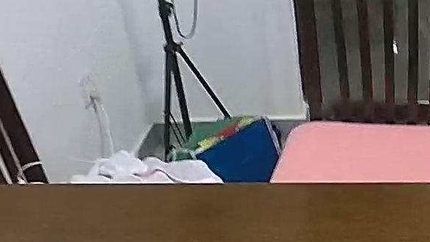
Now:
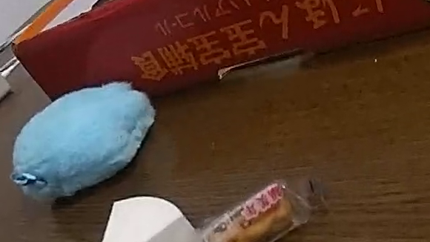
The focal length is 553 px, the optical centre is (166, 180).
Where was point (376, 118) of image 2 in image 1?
out of view
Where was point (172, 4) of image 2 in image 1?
out of view
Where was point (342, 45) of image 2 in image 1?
out of view
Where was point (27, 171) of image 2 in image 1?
out of view
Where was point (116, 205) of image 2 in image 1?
out of view
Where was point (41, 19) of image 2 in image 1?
out of view
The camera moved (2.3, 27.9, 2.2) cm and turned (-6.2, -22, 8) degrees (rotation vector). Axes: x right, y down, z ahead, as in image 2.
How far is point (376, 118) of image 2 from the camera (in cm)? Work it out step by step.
In image 1: out of view, so can't triangulate
Estimated depth ≈ 21.4 cm
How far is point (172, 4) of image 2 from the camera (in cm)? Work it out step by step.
In image 1: out of view, so can't triangulate
Estimated depth ≈ 28.4 cm
